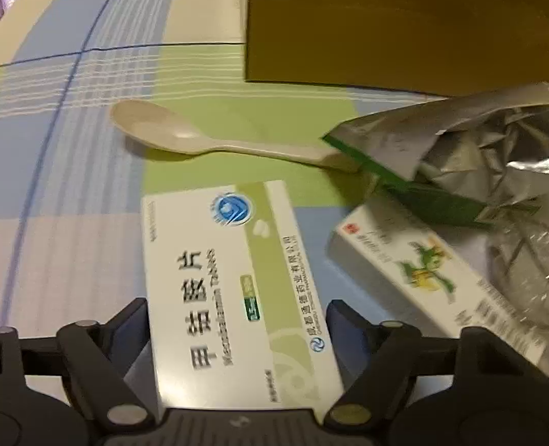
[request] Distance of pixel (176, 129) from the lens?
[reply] 22.2 cm
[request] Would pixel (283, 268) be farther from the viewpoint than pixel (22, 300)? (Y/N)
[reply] N
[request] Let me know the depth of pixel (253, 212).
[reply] 14.5 cm
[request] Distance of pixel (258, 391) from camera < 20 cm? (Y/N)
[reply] Y
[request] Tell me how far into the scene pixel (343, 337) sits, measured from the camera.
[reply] 11.8 cm
